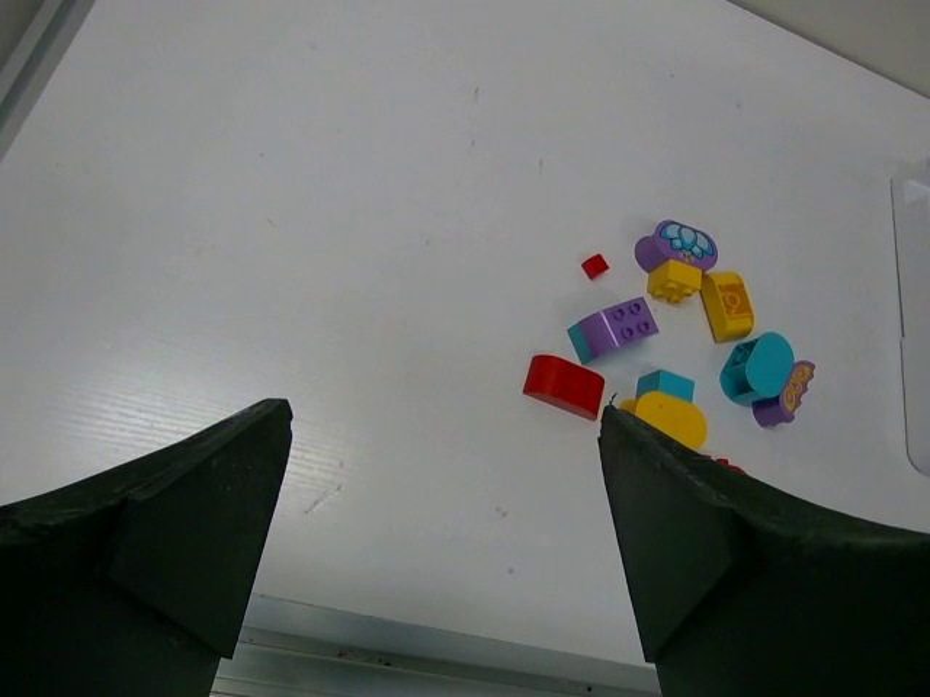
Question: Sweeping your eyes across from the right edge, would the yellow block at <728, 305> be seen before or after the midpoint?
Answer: Before

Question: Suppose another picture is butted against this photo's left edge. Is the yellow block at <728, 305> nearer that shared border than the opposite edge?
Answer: No

